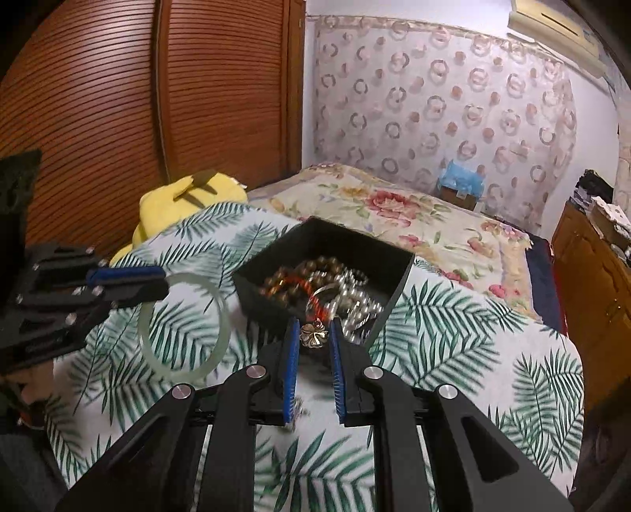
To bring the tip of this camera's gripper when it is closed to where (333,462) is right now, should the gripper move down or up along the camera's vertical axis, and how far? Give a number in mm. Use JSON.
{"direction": "down", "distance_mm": 106}

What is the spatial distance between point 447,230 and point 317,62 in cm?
189.6

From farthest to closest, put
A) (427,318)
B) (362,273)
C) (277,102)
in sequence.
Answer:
1. (277,102)
2. (362,273)
3. (427,318)

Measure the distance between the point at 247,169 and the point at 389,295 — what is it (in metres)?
1.076

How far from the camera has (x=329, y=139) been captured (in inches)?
80.91

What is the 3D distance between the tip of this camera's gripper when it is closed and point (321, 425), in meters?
0.090

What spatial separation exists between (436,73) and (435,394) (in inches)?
83.30

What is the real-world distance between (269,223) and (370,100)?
190.4 centimetres

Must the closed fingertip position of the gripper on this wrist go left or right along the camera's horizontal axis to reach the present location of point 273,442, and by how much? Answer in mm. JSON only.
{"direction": "left", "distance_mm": 32}

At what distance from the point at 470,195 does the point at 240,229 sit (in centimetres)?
176.6

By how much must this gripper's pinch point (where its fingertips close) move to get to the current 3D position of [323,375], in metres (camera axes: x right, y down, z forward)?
(0.006, 0.056, 0.063)

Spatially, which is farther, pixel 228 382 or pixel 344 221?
pixel 344 221

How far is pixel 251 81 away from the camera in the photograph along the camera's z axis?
863mm

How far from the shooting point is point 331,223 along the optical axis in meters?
0.270

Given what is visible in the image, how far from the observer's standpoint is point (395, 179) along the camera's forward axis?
194.2cm

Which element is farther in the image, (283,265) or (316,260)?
(316,260)

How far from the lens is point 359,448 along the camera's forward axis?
141mm

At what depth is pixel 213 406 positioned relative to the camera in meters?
0.065

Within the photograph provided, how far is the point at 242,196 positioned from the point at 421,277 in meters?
0.627

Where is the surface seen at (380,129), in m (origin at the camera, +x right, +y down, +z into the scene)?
(0.557, -1.150, 1.761)

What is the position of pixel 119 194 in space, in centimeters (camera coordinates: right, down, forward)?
(-69.2, -25.3, 62.6)

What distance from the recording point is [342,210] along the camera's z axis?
1.031 meters

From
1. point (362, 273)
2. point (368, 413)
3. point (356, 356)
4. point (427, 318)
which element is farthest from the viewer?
point (362, 273)

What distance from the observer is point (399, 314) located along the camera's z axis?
0.242 meters

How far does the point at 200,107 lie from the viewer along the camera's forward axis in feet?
2.383

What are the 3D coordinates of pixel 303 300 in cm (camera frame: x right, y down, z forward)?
(-1.1, 3.4, 23.7)

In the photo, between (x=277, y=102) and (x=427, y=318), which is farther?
(x=277, y=102)
